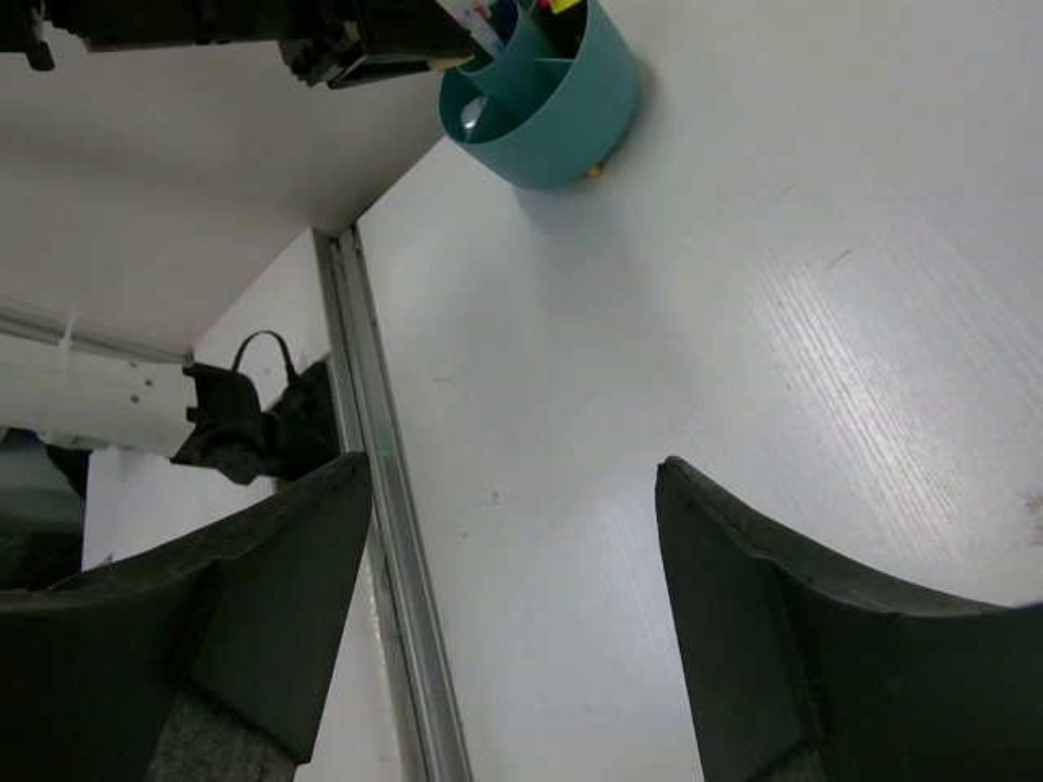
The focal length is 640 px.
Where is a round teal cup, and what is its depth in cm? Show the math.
Location: (556, 114)
Edges: (472, 155), (626, 45)
Size in the image = sqrt((626 - 472)^2 + (155 - 45)^2) = 189 px
Physical size ≈ 14.0 cm
Distance from the camera = focal length * physical size / size in the image = 640 * 14.0 / 189 = 47.4 cm
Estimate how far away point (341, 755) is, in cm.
52.0
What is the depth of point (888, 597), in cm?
6.9
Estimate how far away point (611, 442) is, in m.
0.452
